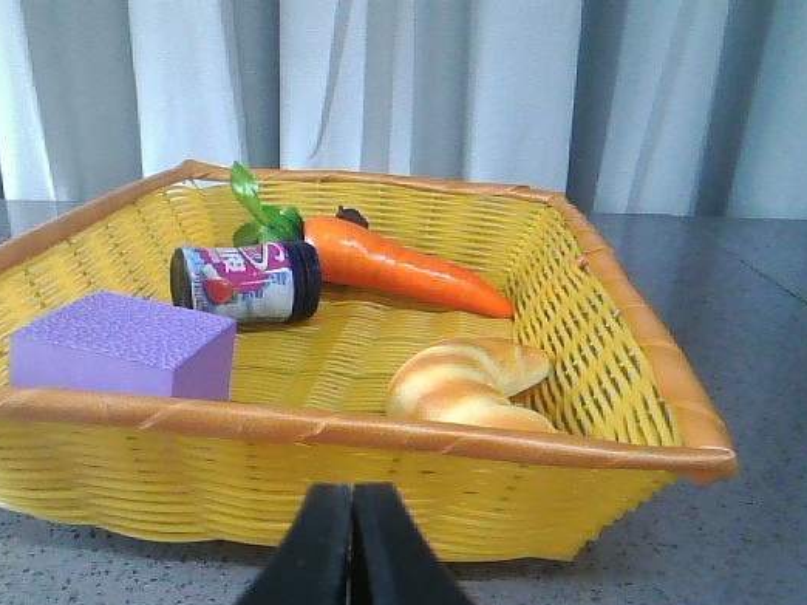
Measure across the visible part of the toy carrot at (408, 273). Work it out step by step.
True size ≈ 18.1 cm
Edges: (246, 207), (511, 315)
Size in pixels = sqrt((511 - 246)^2 + (315 - 207)^2) = 286 px
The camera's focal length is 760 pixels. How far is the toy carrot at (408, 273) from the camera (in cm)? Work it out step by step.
Depth = focal length * true size / size in pixels = 760 * 18.1 / 286 = 48.1 cm
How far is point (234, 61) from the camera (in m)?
0.695
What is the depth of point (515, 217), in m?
0.541
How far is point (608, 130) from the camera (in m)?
0.723
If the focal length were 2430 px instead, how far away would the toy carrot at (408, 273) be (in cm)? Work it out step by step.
Depth = focal length * true size / size in pixels = 2430 * 18.1 / 286 = 153.8 cm
